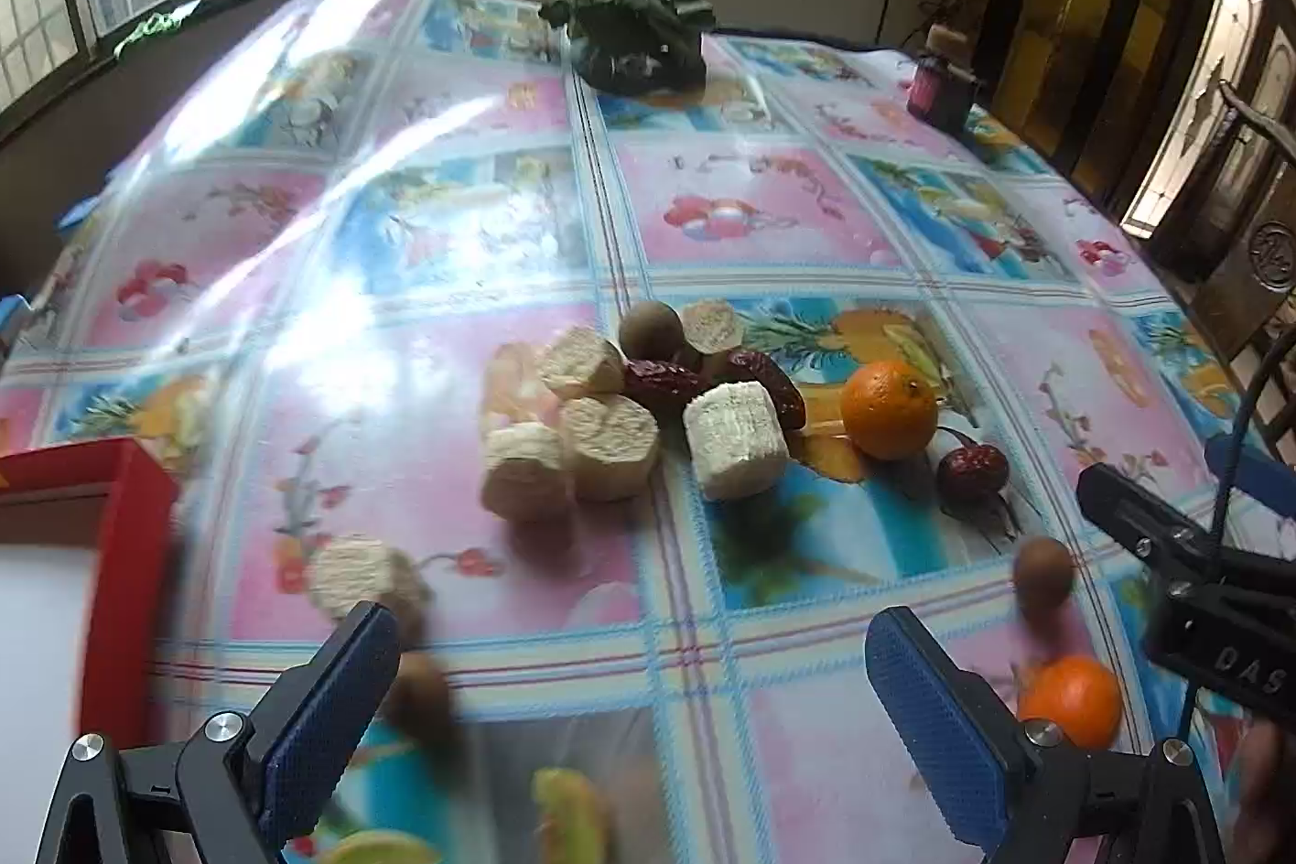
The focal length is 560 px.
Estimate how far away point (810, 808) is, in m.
0.117
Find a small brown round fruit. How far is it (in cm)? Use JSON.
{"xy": [1042, 574], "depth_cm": 13.4}
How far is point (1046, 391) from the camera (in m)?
0.202
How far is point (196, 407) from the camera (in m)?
0.179
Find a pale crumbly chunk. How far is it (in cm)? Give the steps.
Location: (610, 437)
Endpoints: (605, 396), (616, 498)
Size in pixels = √((616 − 605)² + (498 − 396)²) = 103 px
Real size ≈ 3.0 cm
Distance = focal length × real size ÷ size in pixels = 560 × 3.0 ÷ 103 = 16.3 cm
